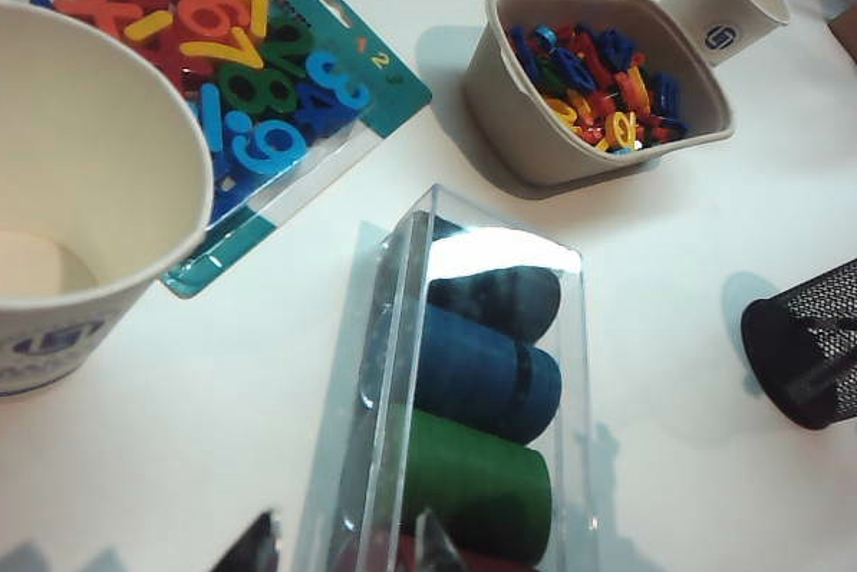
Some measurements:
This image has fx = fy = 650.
What's the approach-axis offset to the container at pixel [533, 141] from the fingertips? -> 24.1 cm
In order to align with the container at pixel [533, 141], should the arm translate left or right? -> right
